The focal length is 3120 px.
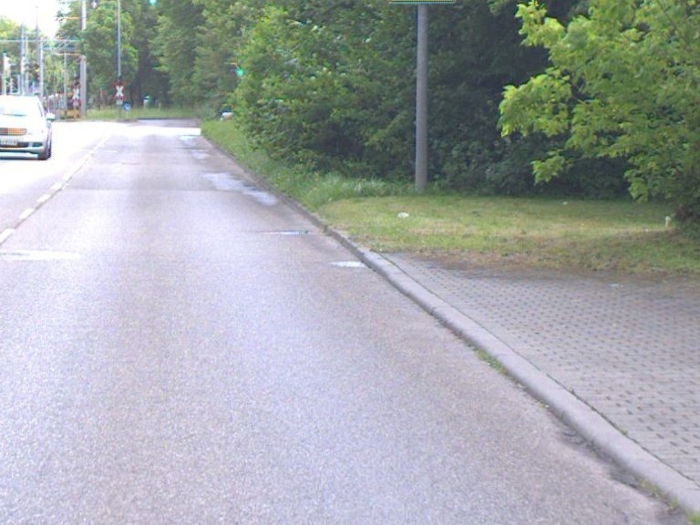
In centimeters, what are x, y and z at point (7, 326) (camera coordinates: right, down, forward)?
(-222, 41, 2028)

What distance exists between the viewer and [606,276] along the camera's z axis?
25781 millimetres

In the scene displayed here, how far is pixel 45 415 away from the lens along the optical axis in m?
14.9

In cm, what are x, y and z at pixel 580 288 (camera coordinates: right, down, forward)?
(179, 20, 2443)

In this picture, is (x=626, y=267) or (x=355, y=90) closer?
(x=626, y=267)

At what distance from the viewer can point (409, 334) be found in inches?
801

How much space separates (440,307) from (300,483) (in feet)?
34.6

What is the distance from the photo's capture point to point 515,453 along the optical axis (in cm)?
1368

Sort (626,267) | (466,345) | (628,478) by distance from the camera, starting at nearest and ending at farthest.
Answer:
(628,478) → (466,345) → (626,267)

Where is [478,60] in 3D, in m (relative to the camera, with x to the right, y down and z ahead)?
(1.74, -2.71, 42.24)

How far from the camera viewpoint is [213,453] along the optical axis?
13.3 meters

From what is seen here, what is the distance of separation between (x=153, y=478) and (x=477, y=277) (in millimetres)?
13288

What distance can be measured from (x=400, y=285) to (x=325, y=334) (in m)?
5.31

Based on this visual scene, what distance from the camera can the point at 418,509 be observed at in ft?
38.7

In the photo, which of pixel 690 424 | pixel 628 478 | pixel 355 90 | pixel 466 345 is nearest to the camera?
pixel 628 478

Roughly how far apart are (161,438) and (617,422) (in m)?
2.24

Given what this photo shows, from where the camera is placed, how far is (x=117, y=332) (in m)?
20.2

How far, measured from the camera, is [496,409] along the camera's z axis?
15.6 metres

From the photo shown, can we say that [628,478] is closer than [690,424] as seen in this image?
Yes

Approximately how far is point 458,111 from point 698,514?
105 ft

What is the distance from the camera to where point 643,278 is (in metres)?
25.4

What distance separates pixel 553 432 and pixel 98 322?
6856 millimetres
